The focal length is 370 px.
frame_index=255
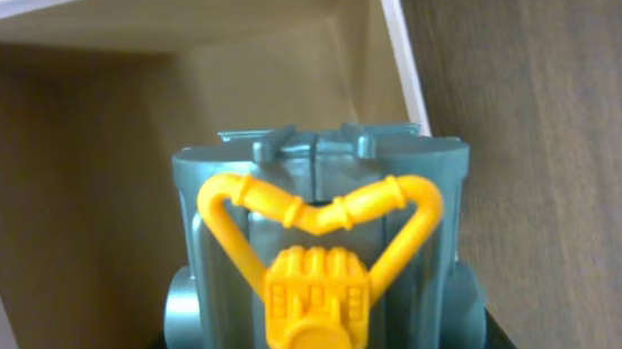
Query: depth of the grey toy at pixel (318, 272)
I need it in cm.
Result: 6.0
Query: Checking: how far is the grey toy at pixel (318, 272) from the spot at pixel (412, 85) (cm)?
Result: 10.8
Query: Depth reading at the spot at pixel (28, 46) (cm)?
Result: 16.1
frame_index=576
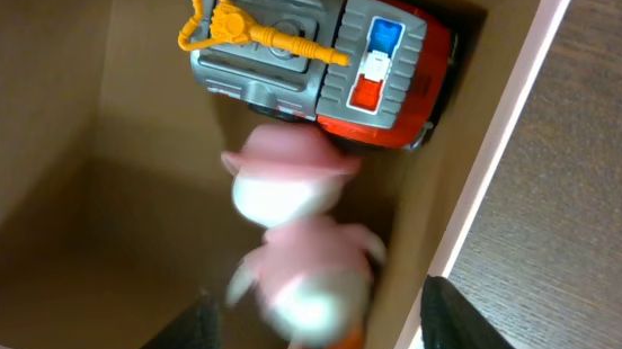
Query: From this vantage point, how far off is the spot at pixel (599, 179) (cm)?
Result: 19.2
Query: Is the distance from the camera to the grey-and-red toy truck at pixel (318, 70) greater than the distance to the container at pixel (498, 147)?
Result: Yep.
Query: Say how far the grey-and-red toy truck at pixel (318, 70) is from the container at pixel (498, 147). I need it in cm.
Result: 7.7
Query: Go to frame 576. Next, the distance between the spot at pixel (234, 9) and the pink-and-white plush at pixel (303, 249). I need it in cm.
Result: 10.0
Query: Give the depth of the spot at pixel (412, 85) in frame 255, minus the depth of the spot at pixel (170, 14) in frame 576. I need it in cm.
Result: -5.0
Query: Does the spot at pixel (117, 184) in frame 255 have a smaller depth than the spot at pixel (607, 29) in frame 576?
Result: Nope.
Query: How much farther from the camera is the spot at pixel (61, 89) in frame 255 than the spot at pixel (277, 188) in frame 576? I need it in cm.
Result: 6.0
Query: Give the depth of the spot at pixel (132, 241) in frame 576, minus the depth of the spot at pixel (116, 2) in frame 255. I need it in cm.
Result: 8.0
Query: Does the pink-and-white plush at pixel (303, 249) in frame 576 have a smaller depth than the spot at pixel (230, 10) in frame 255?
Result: Yep.
